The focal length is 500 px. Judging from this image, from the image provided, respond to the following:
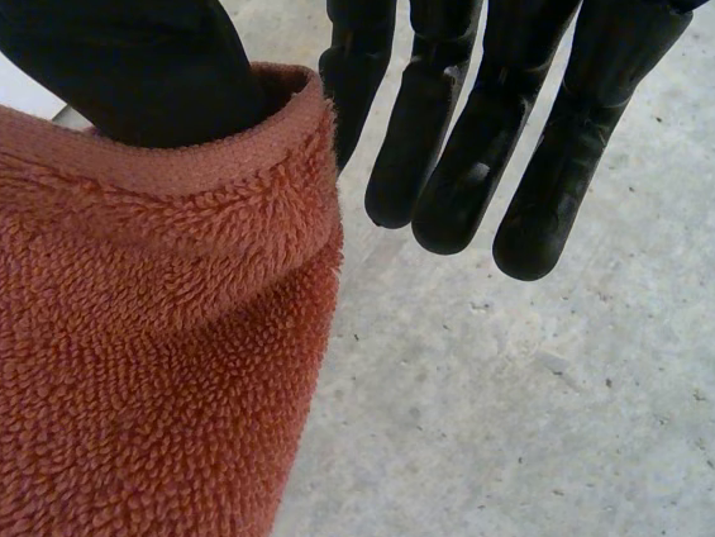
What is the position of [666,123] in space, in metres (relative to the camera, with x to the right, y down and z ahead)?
(0.451, -0.212, 0.708)

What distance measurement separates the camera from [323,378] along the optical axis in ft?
2.26

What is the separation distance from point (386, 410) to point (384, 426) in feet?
0.07

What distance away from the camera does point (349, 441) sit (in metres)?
0.66

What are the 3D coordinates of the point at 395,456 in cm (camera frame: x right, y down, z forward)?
(5.0, 24.5, 64.9)

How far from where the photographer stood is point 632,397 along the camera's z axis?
0.62 metres

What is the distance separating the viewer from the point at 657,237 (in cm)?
66.9

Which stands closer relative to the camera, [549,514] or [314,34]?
[549,514]

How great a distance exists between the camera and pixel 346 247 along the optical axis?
733 millimetres

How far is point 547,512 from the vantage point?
605 millimetres

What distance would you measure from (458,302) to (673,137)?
39.5cm

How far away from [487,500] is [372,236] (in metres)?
0.38

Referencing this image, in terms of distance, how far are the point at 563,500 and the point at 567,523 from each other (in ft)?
0.08

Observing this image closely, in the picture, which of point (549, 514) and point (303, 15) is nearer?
point (549, 514)

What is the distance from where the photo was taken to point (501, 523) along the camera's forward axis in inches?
24.03

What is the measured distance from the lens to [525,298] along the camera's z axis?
676 millimetres

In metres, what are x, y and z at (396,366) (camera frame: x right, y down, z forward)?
(0.054, 0.133, 0.678)

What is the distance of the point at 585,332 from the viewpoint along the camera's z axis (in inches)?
25.69

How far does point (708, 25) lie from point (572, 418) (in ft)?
2.06

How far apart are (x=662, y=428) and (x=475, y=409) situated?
9.10 inches
